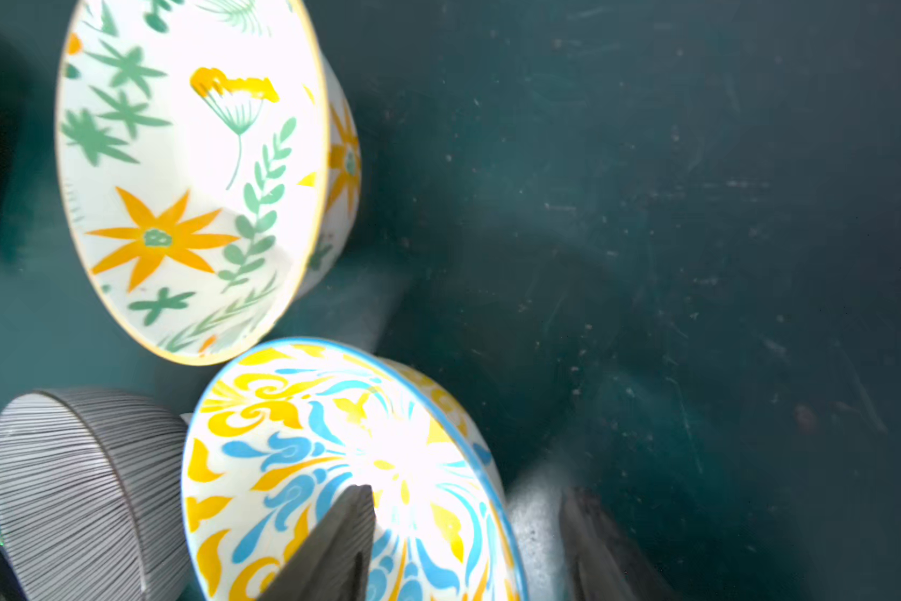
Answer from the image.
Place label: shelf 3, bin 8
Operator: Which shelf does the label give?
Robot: shelf 3
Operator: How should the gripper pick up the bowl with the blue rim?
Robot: Grip its rim gently
Operator: What is the forward (approach-axis) distance from the jaw tips to the spot located at (181, 171)? Use millimeters.
Robot: 93 millimetres
Operator: Relative to the gripper, how far over to the left or right is the spot located at (181, 171)? Use millimeters.
Robot: Left by 114 millimetres
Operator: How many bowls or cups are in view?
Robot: three
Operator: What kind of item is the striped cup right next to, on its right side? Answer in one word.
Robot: bowl
